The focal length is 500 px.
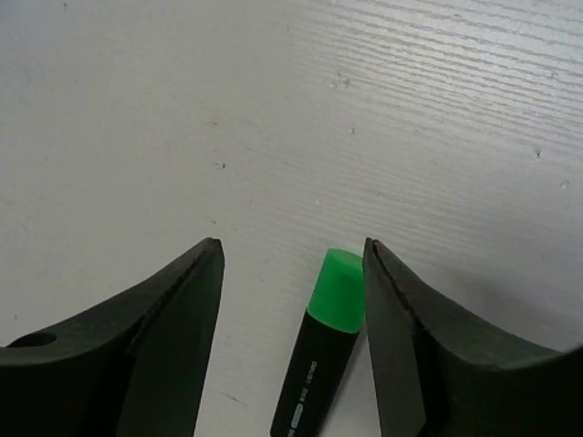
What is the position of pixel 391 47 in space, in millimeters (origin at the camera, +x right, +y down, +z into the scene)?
(46, -78, 223)

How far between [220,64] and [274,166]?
62 millimetres

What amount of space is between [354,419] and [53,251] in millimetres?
215

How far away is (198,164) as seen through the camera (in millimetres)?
274

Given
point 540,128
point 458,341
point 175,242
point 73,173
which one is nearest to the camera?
point 458,341

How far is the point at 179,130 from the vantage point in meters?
0.277

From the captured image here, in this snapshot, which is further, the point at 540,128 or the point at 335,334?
the point at 335,334

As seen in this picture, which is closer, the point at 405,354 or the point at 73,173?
the point at 405,354

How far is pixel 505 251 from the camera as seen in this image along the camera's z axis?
0.212 meters

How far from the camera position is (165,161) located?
283mm

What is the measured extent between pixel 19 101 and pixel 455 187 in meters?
0.279

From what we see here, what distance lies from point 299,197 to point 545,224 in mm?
113

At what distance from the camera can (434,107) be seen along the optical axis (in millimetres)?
218

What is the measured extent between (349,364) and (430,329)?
176mm

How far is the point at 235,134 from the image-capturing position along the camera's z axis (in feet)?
0.860

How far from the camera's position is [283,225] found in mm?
256

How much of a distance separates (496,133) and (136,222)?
0.203m

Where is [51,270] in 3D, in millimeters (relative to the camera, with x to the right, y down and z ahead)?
(-154, 33, 330)

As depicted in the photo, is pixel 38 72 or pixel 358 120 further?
pixel 38 72

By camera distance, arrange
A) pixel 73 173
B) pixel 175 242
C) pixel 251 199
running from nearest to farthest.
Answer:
pixel 251 199 < pixel 175 242 < pixel 73 173

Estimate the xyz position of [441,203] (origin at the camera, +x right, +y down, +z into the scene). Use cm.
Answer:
(6.7, -0.7, 22.2)

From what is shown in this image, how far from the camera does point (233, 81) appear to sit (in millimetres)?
260

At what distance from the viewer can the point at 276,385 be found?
26.8cm
